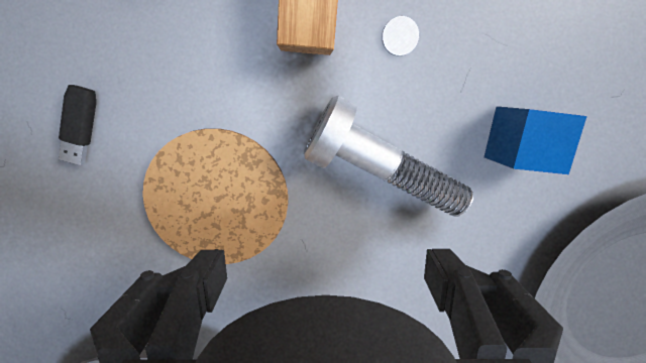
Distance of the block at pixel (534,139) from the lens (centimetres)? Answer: 17.6 centimetres.
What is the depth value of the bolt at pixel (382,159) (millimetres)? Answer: 178 millimetres.
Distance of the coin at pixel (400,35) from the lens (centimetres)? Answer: 18.7 centimetres.
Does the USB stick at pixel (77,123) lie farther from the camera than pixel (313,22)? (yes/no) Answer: Yes.
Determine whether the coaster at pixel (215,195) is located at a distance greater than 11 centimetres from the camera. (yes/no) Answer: Yes.
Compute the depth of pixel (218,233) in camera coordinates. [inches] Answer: 8.3 inches.
